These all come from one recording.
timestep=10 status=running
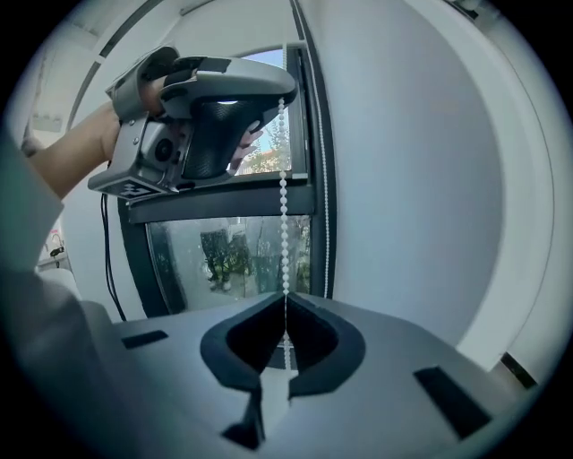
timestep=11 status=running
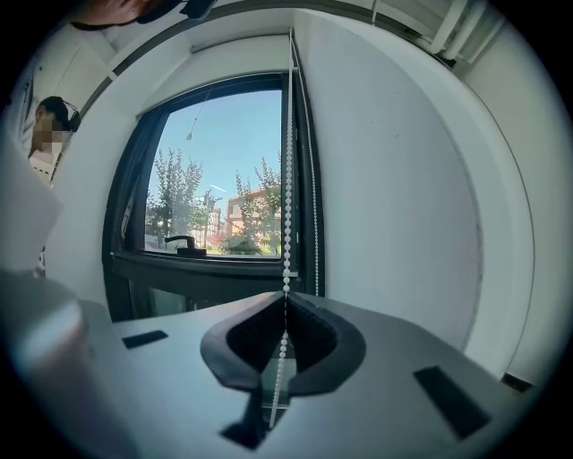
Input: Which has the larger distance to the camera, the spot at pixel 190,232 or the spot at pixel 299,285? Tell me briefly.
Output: The spot at pixel 190,232.
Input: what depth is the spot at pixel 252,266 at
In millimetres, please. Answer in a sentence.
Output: It's about 287 mm away.
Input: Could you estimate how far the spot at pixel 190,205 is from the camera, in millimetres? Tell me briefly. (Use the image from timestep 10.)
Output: Around 321 mm.
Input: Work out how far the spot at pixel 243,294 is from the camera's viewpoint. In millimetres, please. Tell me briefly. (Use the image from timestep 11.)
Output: 283 mm.
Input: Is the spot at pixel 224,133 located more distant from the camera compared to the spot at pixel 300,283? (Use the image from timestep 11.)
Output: Yes
